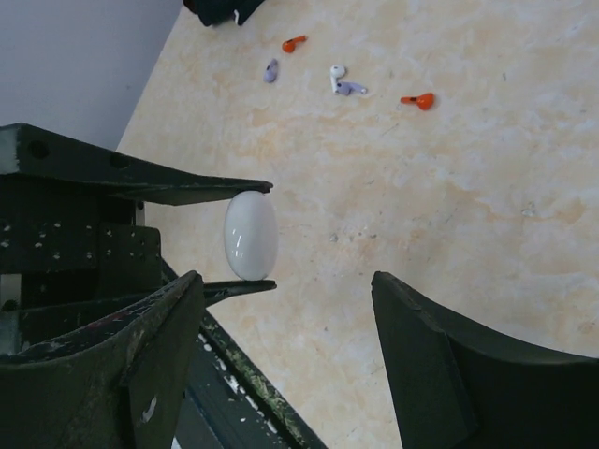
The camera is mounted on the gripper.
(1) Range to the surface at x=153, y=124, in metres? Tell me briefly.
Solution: About 0.625 metres.
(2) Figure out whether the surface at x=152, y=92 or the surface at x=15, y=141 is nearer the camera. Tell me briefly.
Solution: The surface at x=15, y=141 is closer.
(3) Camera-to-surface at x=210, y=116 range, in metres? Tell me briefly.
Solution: About 0.534 metres from the camera.
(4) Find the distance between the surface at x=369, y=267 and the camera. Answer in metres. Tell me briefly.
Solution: Estimated at 0.344 metres.
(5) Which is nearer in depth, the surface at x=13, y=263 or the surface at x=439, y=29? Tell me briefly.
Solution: The closer one is the surface at x=13, y=263.
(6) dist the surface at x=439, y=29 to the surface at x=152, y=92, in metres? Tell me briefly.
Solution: Estimated: 0.502 metres.
